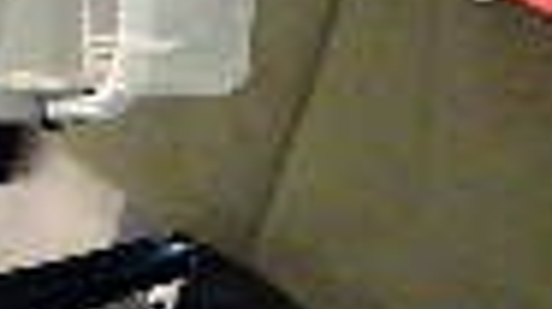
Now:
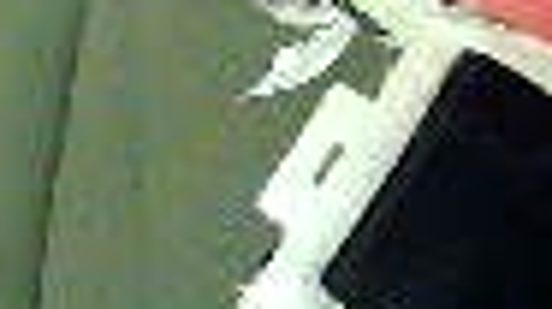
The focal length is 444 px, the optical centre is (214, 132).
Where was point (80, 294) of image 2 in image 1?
[353, 103]
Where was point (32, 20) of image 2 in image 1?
out of view
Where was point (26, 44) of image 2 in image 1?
out of view
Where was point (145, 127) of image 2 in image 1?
out of view
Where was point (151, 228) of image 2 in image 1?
[437, 43]
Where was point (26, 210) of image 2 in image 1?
[308, 31]
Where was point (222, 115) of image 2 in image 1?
out of view
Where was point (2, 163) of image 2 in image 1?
out of view
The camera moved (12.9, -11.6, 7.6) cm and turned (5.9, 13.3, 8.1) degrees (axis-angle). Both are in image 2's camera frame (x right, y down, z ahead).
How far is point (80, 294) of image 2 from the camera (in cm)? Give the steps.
Match in image 1: (353, 103)
Lens distortion: too large to triangulate
Depth by eye ≈ 31.3 cm
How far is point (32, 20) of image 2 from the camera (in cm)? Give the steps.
Match in image 1: out of view, so can't triangulate
Depth by eye ≈ 32.9 cm
